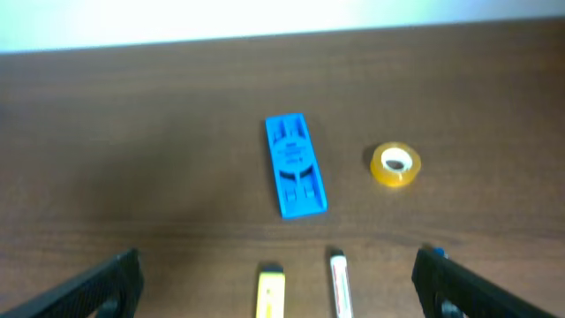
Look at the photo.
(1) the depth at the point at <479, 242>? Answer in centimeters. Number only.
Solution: 30.1
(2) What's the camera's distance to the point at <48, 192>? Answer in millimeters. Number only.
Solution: 376
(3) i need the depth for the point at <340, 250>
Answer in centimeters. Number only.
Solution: 30.6
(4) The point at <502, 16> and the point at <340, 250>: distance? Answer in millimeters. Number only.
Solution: 567
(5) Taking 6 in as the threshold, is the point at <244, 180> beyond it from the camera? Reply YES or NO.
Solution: YES
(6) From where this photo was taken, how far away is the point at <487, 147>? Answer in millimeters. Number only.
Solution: 371
